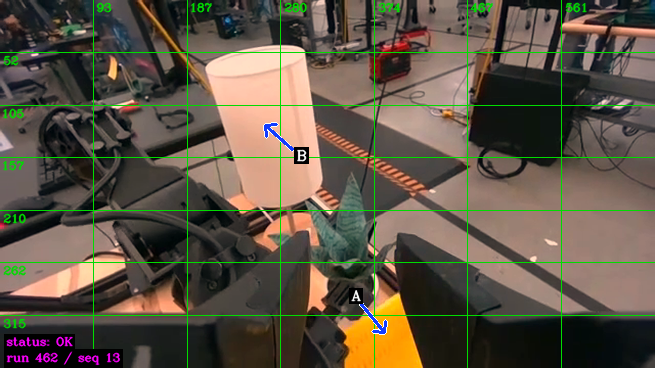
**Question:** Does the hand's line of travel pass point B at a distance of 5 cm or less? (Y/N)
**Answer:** N

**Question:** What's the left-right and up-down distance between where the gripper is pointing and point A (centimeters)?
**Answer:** Correction is 5.7 cm to the right and 23.2 cm down.

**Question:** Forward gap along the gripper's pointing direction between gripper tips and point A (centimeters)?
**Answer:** About 19.9 cm.

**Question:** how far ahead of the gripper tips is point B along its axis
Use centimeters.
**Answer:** 41.7 cm from the fingertips.

